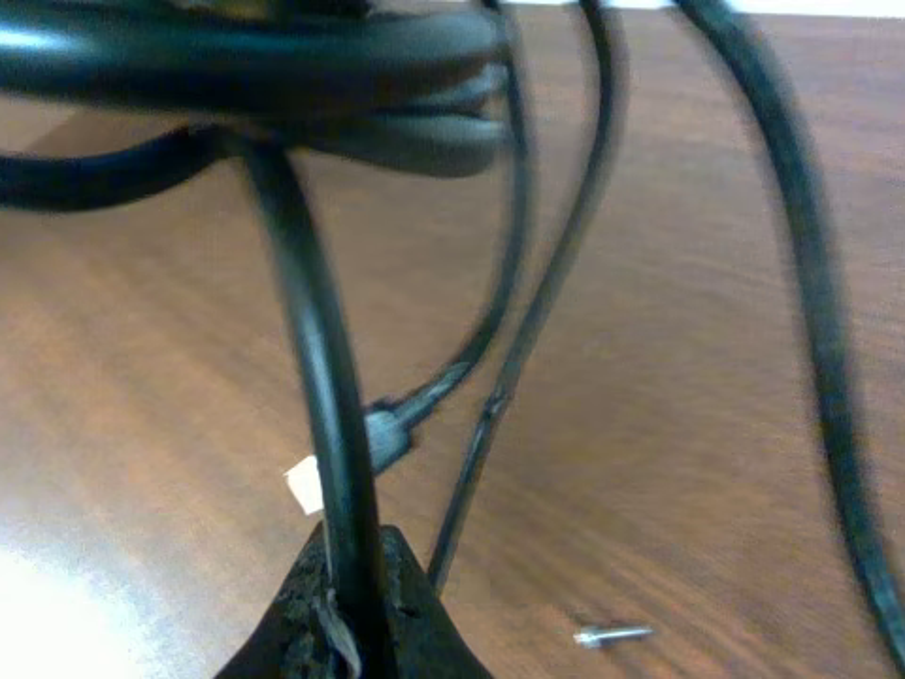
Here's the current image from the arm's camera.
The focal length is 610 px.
Input: does the tool need to go right to center on the tiny screw
Output: yes
Input: Robot self-check: advance 10 cm in gripper direction; still short of the tiny screw?
Output: no
Input: Based on the wrist camera, what up or down move of the end effector aligns it with the tiny screw? A rough figure will do.
Output: down by 11 cm
